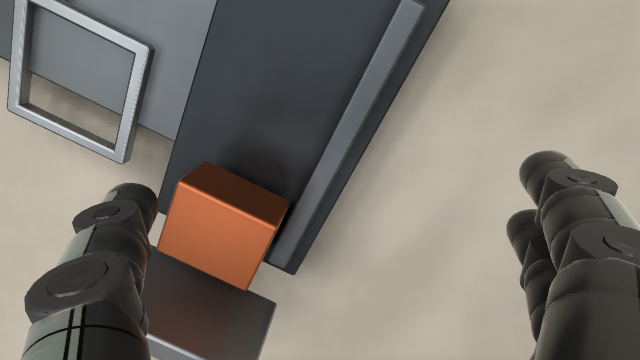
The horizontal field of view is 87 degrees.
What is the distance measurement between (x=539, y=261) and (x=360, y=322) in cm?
18.1

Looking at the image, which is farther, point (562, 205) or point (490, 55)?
point (490, 55)

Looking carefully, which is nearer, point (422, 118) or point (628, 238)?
point (628, 238)

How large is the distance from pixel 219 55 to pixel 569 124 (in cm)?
19.1

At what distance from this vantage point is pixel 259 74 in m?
0.176

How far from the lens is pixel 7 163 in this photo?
245 mm

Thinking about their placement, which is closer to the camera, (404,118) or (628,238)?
(628,238)

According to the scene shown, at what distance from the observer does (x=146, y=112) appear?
0.193m

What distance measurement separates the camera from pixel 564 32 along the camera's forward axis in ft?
0.557

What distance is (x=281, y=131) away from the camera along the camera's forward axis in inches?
7.31

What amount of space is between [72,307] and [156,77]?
14.7cm

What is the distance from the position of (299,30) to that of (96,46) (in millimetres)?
111

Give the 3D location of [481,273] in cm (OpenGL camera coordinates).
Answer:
(10.8, -6.3, -22.8)

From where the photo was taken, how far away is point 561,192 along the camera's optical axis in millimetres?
90

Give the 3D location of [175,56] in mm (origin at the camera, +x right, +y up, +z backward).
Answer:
(-76, 65, -179)

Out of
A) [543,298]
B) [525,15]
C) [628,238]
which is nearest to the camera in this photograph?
[628,238]

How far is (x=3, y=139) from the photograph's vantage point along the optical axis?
0.238 m

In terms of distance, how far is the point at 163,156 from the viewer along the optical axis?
0.226 m

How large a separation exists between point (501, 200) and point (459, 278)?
62 mm

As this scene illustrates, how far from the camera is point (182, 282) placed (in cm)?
19.8

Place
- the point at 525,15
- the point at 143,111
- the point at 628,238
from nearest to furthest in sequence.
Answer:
the point at 628,238
the point at 525,15
the point at 143,111

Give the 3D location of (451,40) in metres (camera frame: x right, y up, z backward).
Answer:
(0.069, 0.073, -0.178)

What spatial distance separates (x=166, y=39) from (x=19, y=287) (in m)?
0.270
